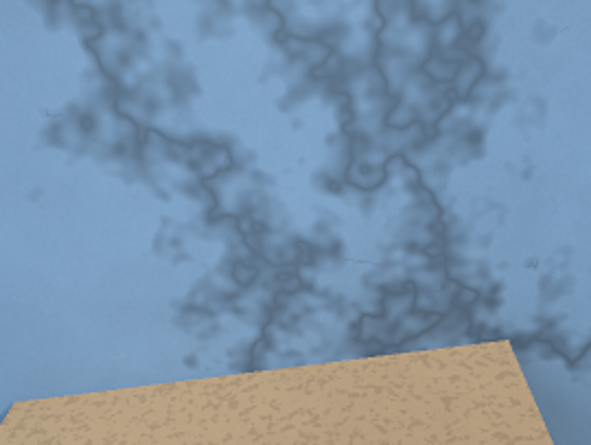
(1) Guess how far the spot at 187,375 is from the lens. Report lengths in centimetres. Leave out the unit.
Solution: 25.7
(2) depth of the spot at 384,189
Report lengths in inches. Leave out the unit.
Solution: 9.0
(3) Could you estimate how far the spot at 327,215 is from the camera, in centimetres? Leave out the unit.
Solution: 23.1
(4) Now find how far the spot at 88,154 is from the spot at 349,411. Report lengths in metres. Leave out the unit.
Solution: 0.114
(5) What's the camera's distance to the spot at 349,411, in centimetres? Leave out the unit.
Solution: 22.5
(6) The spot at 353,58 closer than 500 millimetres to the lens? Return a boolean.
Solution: True
